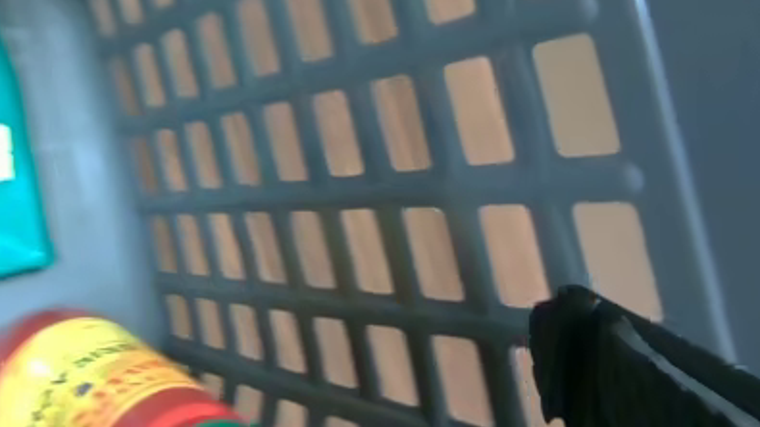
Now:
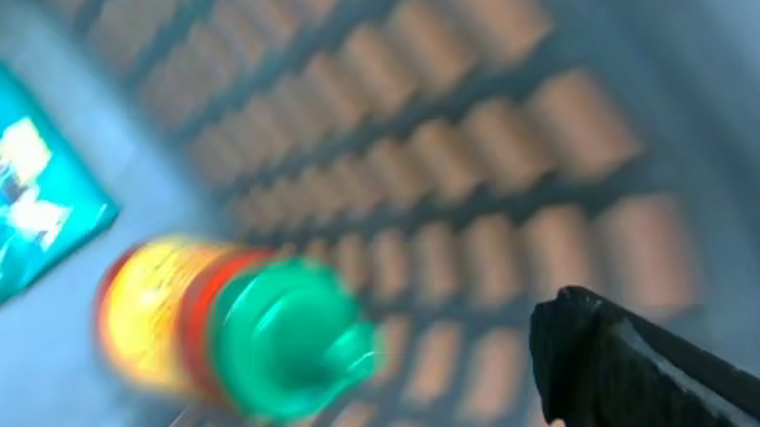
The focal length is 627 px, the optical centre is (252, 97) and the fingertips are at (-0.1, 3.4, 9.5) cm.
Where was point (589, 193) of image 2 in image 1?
out of view
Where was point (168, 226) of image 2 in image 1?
[95, 296]
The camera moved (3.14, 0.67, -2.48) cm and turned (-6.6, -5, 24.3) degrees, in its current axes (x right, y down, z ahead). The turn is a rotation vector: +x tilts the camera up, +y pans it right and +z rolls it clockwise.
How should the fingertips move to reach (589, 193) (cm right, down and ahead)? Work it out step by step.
In image 1: out of view, so can't triangulate
Depth ≈ 15.3 cm
Right of the camera = (x - centre x) * depth / focal length = (589 - 252) * 15.3 / 627 = 8.2 cm
Down from the camera = (y - centre y) * depth / focal length = (193 - 97) * 15.3 / 627 = 2.3 cm
Offset = (right, down, depth) - fingertips = (8.2, 2.3, 15.3) - (-0.1, 3.4, 9.5) = (8.3, -1.1, 5.8) cm
Between the fingers? no
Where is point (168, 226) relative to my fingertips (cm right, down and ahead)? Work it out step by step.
In image 1: (95, 296)
Lens distortion: small
Corrected for the turn = (95, 296) rotated by (6.6, 5, -24.3) degrees = (231, 252)
Shift in x = 231 - 168 = 63 px
Pixels from centre = 231 - 252 = -21 px
Depth = (focal length * move right - pixels from centre * move ahead) / shift = (627 * 3.14 - (-21) * (-2.48)) / 63 = (1968.78 - 52.08) / 63 = 1916.7 / 63 = 30.4 cm
Right of the camera = (x - centre x) * depth / focal length = (168 - 252) * 30.4 / 627 = -4.1 cm
Down from the camera = (y - centre y) * depth / focal length = (226 - 97) * 30.4 / 627 = 6.3 cm
Offset = (right, down, depth) - fingertips = (-4.1, 6.3, 30.4) - (-0.1, 3.4, 9.5) = (-4.0, 2.9, 20.9) cm
Between the fingers? no
